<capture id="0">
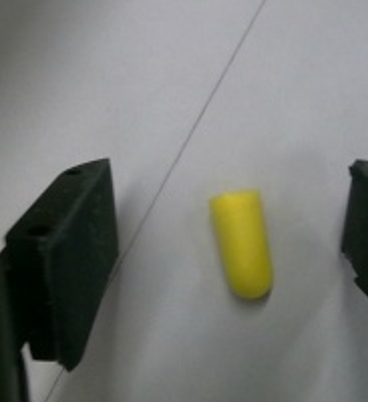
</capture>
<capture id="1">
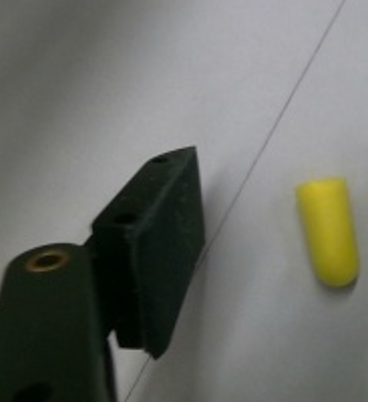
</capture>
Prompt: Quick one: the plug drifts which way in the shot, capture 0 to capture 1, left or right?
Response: right

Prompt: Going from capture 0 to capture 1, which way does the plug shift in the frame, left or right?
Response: right

